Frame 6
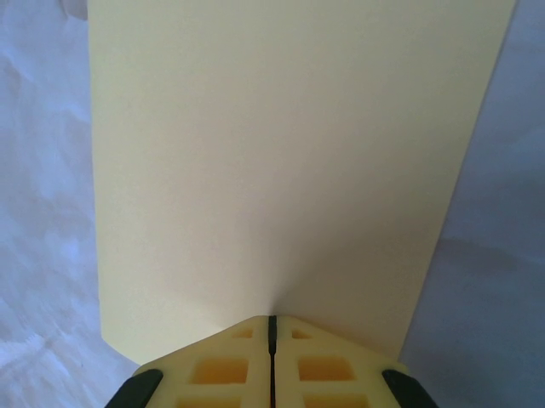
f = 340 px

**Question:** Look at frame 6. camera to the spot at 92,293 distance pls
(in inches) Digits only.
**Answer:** 5.1

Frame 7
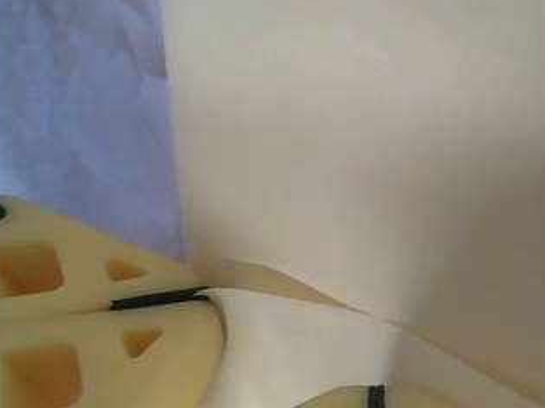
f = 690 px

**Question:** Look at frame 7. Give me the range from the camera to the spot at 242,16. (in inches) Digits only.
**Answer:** 4.2

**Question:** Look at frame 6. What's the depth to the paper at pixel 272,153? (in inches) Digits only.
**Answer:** 3.1

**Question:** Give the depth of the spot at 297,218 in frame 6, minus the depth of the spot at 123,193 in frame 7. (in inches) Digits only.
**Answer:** -2.6

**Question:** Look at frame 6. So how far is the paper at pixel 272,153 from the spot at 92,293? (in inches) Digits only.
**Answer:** 3.9

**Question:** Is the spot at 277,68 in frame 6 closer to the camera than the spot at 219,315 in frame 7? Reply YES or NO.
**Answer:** YES

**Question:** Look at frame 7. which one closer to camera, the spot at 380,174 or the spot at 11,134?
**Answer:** spot at 380,174

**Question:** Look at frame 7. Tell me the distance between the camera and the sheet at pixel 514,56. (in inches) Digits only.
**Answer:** 2.8

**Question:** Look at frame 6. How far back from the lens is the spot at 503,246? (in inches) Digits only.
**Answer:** 2.5

